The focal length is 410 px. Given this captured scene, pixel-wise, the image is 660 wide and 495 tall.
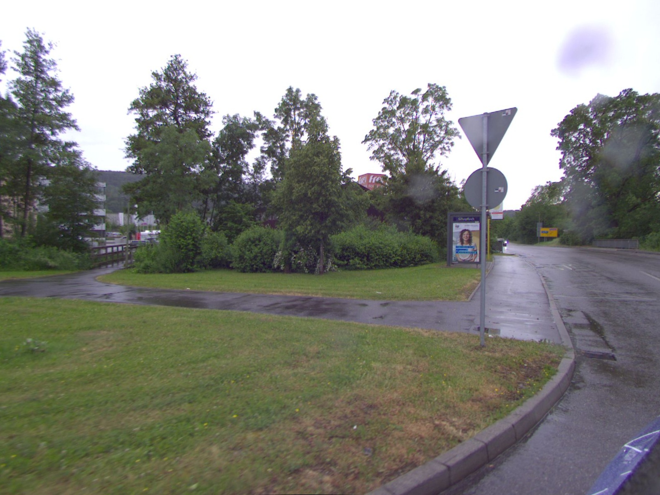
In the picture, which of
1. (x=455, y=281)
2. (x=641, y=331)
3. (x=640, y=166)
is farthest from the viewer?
(x=640, y=166)

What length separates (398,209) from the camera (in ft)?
94.1

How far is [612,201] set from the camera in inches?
2151

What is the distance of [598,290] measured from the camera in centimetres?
1316

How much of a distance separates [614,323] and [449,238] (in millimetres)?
11094

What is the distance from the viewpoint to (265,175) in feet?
118

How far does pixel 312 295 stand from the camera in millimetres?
11866

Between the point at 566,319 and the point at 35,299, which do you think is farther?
the point at 35,299

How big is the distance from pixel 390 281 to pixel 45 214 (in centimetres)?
2786

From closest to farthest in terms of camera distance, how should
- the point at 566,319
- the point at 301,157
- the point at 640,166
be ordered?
1. the point at 566,319
2. the point at 301,157
3. the point at 640,166

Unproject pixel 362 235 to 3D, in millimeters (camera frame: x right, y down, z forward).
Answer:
(1774, -633, 22709)

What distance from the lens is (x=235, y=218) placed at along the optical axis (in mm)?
26877

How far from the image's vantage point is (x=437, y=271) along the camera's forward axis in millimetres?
17468

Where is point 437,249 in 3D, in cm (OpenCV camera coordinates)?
(741, 14, 2899)

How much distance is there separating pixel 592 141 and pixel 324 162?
6039 cm

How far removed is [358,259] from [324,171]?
6.05 m

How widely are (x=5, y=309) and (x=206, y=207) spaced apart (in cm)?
2734

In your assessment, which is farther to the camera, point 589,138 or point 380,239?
point 589,138

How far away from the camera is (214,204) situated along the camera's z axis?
3350cm

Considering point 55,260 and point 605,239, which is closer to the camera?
point 55,260

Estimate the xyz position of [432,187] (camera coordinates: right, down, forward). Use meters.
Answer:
(6.75, -3.84, 27.36)

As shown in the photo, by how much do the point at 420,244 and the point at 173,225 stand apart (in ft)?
43.7

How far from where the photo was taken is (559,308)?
10.2m
